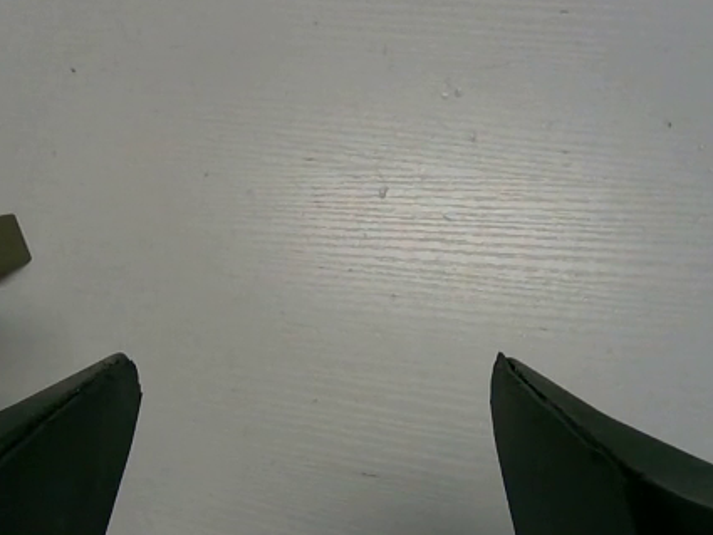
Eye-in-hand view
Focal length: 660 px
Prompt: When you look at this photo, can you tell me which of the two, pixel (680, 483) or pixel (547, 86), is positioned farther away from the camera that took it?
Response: Pixel (547, 86).

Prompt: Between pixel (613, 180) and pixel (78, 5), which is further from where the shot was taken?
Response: Pixel (78, 5).

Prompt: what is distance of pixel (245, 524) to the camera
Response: Roughly 30.0 cm.

